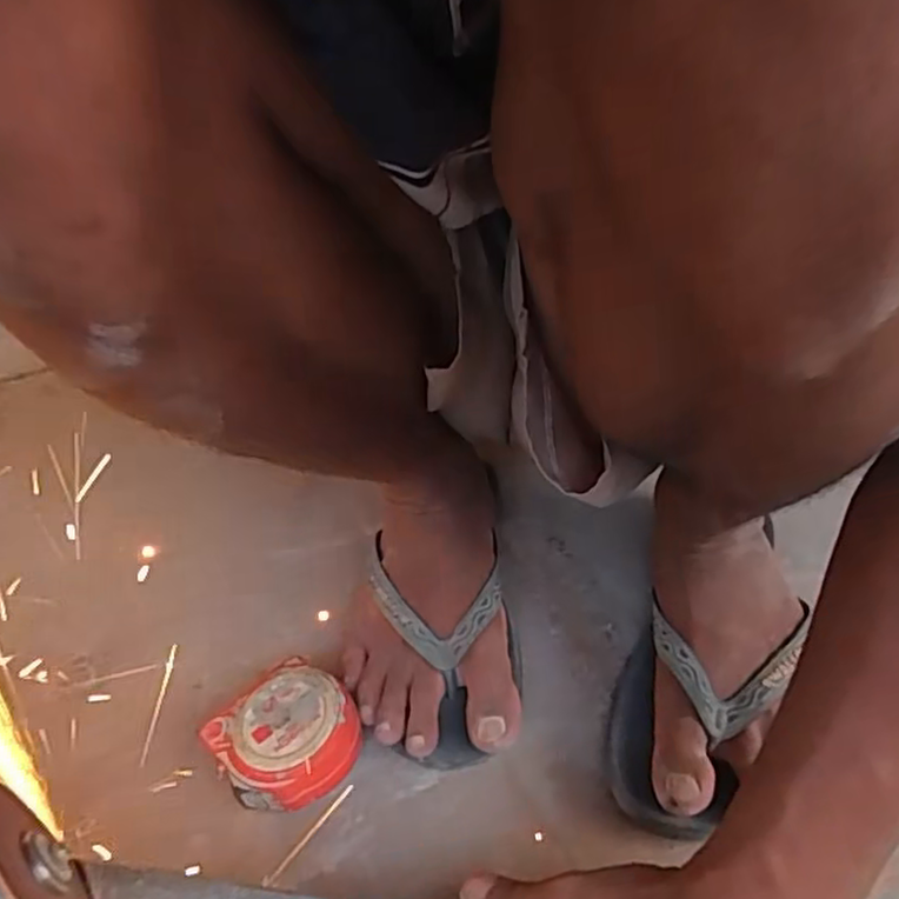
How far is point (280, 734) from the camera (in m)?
0.412
